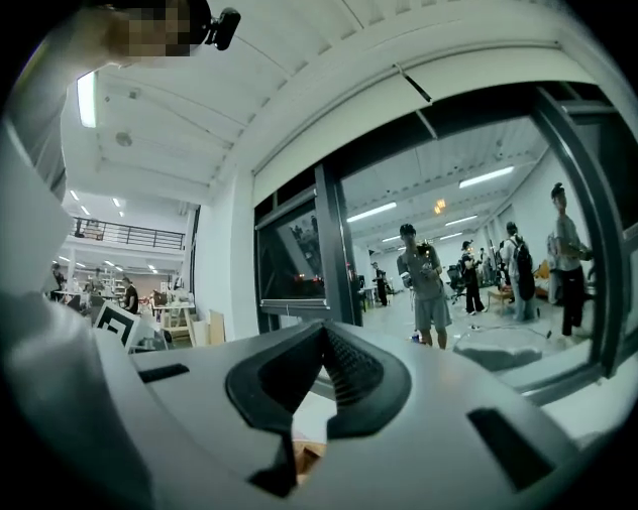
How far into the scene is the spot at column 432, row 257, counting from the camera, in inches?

54.0

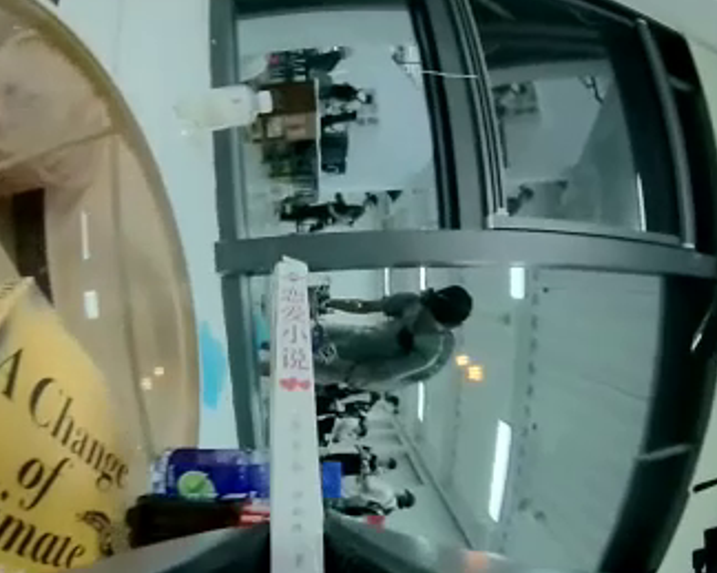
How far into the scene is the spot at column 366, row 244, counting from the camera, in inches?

30.3

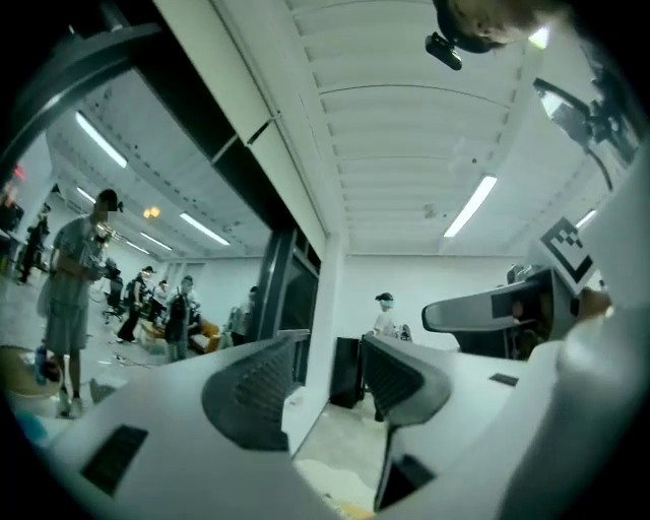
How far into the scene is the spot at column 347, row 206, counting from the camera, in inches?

80.6

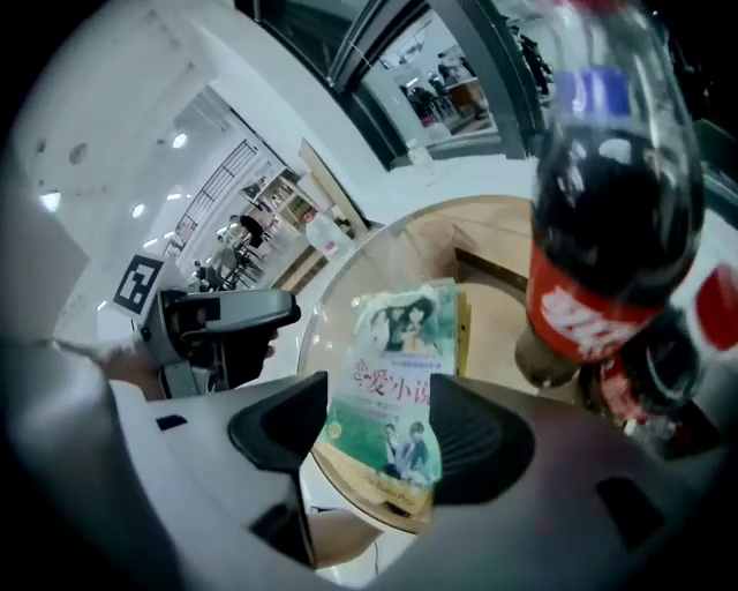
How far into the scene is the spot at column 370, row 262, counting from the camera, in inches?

19.6

